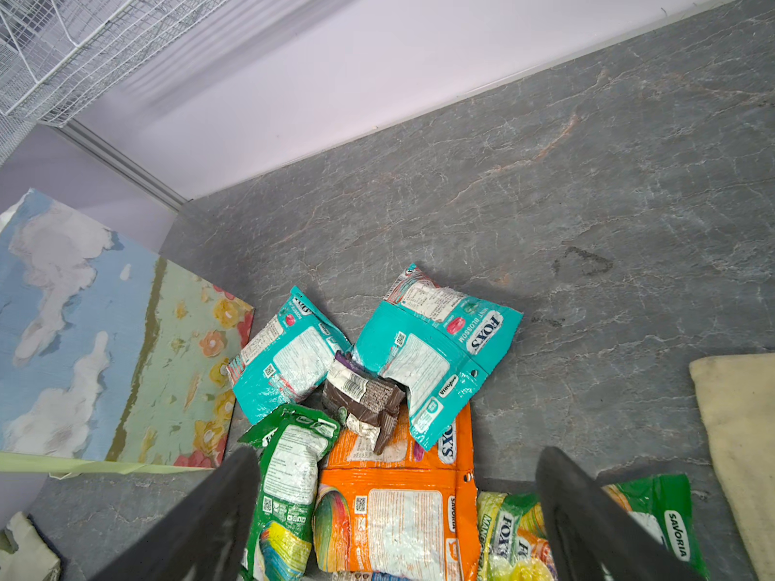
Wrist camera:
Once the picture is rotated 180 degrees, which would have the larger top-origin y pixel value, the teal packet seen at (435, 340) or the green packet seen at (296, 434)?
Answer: the teal packet
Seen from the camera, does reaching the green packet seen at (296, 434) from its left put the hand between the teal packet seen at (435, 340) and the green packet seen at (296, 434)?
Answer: no
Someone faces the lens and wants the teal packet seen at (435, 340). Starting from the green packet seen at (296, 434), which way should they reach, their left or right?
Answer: left
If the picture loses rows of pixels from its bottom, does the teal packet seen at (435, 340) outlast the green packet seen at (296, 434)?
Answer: yes
